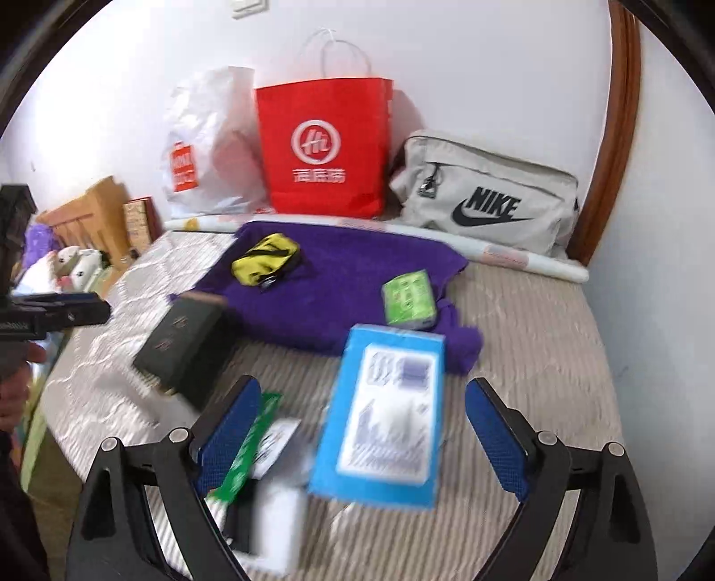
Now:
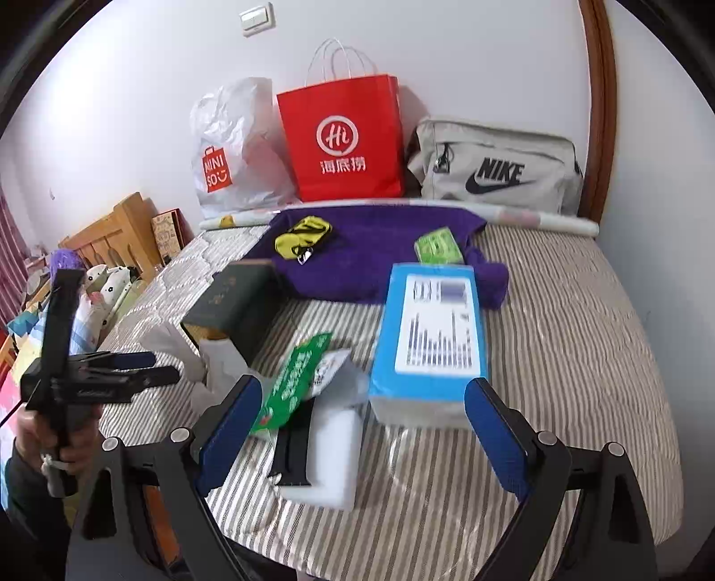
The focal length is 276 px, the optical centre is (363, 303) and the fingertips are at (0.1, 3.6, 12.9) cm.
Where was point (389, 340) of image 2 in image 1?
[335, 431]
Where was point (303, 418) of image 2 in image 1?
[248, 493]
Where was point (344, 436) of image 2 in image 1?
[288, 515]
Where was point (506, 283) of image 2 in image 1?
[479, 350]
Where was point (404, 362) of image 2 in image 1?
[347, 461]
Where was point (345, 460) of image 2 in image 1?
[288, 535]
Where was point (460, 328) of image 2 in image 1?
[415, 424]
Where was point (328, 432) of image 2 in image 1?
[272, 509]
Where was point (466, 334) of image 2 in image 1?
[419, 433]
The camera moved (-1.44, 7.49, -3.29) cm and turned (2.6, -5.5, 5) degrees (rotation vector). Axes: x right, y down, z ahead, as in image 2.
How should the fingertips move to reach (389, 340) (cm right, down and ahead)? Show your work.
In image 1: (335, 431)
Lens distortion: too large to triangulate
Estimated depth ≈ 22.0 cm
Right of the camera = (x − centre x) × depth ÷ focal length = (389 − 363) × 22.0 ÷ 276 = 2.1 cm
Down from the camera = (y − centre y) × depth ÷ focal length = (340 − 303) × 22.0 ÷ 276 = 2.9 cm
From the fingertips = (right, down, depth) − fingertips = (2.1, 2.9, 22.0) − (0.1, 3.6, 12.9) = (2.0, -0.7, 9.1) cm
Between the fingers? no
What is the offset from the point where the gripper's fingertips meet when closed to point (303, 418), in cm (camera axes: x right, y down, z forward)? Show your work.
In image 1: (248, 493)
Lens distortion: too large to triangulate
Estimated depth ≈ 20.3 cm
Right of the camera ≈ -4.8 cm
Down from the camera ≈ 9.2 cm
From the fingertips = (right, down, depth) − fingertips = (-4.8, 9.2, 20.3) − (0.1, 3.6, 12.9) = (-4.9, 5.6, 7.4) cm
Between the fingers? no
